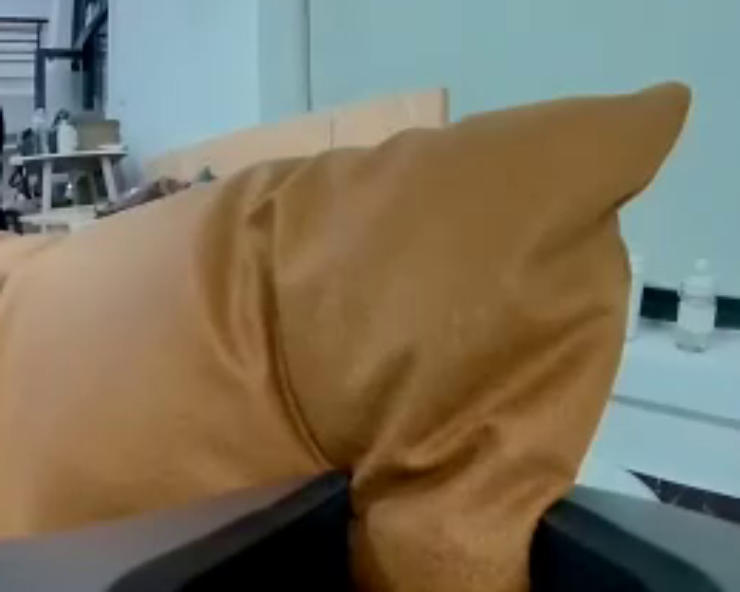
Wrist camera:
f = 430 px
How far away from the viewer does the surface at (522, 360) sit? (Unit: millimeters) It's about 91 millimeters away.
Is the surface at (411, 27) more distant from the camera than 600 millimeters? Yep.
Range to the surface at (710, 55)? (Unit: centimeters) Estimated at 69.6 centimeters.
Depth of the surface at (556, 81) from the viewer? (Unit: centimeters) The camera is 97.3 centimeters from the surface at (556, 81).
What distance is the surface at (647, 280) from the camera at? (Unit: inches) 36.8 inches.
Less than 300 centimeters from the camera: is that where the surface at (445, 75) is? Yep.
